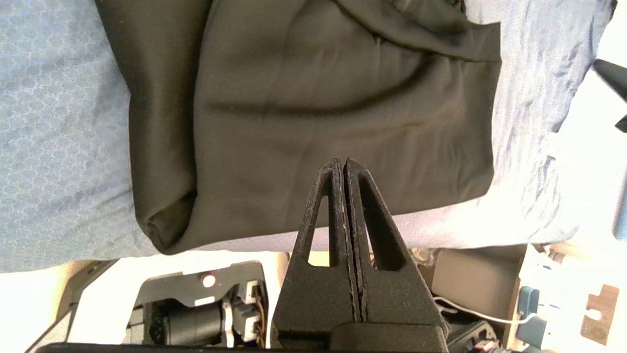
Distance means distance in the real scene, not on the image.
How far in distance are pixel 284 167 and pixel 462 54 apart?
30.9cm

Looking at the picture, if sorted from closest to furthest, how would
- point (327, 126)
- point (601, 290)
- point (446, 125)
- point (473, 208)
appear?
point (327, 126) < point (446, 125) < point (473, 208) < point (601, 290)

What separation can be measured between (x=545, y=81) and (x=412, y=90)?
57.7 cm

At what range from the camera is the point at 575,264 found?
127.1 cm

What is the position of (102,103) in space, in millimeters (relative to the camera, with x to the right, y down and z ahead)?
(-154, -56, 229)

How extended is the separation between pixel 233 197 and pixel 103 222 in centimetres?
10.9

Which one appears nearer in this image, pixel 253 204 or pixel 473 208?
pixel 253 204

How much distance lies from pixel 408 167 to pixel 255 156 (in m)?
0.226

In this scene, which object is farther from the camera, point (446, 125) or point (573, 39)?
point (573, 39)

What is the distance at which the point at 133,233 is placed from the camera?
0.279 metres

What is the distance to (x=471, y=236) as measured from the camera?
70.6 cm

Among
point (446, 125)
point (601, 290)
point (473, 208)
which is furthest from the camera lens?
point (601, 290)

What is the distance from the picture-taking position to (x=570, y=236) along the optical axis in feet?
3.808

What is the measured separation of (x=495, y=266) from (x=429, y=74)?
110.9cm

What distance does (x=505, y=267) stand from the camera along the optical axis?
1202 mm

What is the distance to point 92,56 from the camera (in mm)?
220

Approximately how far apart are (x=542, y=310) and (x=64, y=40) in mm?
1529

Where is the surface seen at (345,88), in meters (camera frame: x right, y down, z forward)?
(0.032, -0.094, 0.324)

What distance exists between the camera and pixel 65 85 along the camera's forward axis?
0.214 m

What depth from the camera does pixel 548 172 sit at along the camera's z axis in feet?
2.755

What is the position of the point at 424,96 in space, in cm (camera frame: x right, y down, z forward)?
(13.1, -10.0, 38.1)

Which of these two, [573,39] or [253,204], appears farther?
[573,39]

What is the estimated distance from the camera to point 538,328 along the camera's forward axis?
47.12 inches
